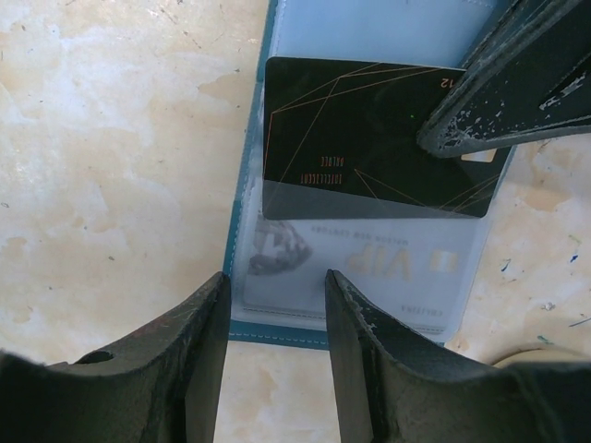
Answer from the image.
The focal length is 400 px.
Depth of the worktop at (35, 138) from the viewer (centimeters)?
13.2 cm
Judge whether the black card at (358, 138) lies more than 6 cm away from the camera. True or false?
true
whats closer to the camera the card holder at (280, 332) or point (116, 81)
point (116, 81)
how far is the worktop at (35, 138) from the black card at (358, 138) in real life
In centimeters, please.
10.9 cm
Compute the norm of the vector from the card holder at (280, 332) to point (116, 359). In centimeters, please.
9.5 cm
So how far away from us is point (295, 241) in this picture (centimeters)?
14.3 cm
